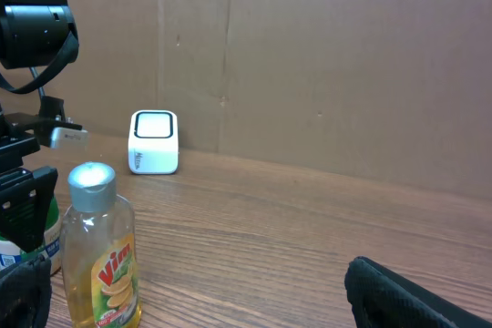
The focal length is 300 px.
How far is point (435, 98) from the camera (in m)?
0.500
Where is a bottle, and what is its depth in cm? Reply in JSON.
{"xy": [100, 268], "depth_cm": 21.8}
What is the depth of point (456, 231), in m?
0.439
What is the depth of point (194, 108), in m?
0.640
